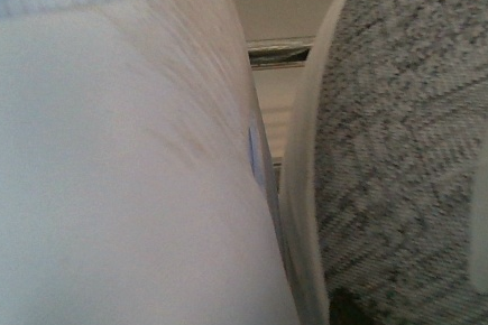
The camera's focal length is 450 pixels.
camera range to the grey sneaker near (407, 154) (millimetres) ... 93
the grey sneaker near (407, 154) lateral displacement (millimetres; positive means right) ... 23
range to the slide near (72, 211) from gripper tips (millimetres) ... 54
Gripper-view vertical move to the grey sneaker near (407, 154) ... up
